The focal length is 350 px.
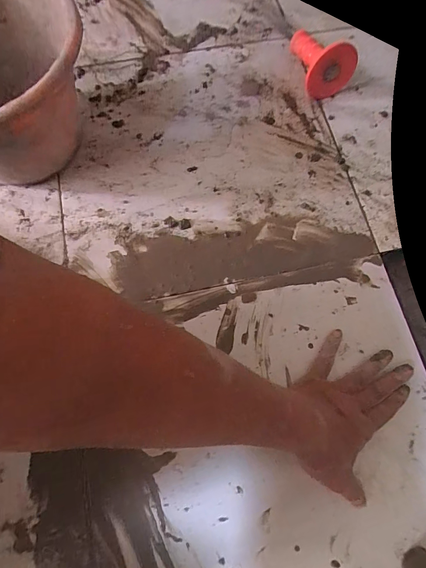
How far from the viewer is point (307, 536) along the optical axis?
353 mm

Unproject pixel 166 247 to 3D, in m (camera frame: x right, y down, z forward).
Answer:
(-0.061, -0.047, 0.455)

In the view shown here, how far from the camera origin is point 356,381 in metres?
0.391

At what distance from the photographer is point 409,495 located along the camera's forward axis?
366 mm

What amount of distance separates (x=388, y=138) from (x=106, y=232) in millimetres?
429

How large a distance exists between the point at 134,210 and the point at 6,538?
387 mm

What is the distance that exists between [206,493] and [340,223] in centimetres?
36.4

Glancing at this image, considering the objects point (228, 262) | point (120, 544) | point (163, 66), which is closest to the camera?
point (120, 544)

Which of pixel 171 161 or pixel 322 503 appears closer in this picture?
pixel 322 503

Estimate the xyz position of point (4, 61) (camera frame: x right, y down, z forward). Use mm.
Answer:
(-279, -297, 467)

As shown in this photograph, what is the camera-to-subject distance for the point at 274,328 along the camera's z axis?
421mm

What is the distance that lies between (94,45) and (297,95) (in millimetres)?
331

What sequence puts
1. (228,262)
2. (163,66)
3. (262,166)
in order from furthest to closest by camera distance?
1. (163,66)
2. (262,166)
3. (228,262)

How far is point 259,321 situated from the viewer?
1.387ft

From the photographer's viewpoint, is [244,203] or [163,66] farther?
[163,66]

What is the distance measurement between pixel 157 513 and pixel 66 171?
1.416 feet

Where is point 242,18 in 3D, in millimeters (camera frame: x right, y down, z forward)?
(49, -443, 581)

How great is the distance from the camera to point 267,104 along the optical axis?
527 mm

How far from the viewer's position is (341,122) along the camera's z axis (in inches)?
20.43

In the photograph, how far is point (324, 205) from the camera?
476 millimetres

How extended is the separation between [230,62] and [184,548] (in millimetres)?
649

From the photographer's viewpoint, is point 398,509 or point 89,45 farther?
point 89,45

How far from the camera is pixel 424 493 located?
36.7 centimetres
